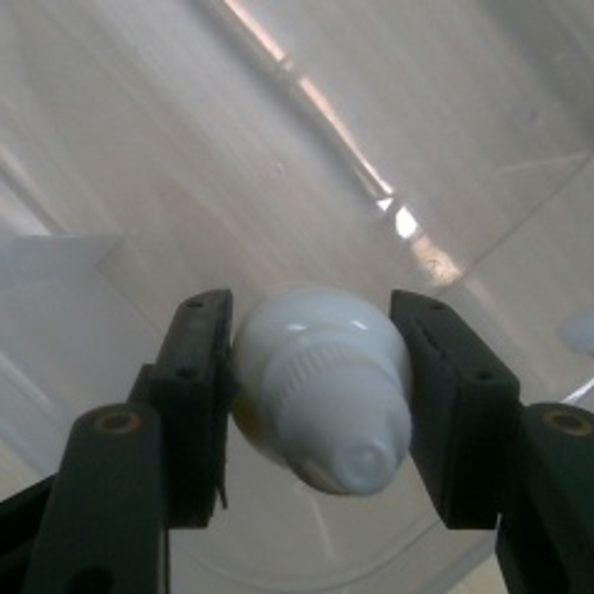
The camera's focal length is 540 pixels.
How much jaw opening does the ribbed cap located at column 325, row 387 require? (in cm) Approx. 1.8 cm.
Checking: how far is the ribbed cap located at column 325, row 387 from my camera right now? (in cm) Approx. 7.4 cm.
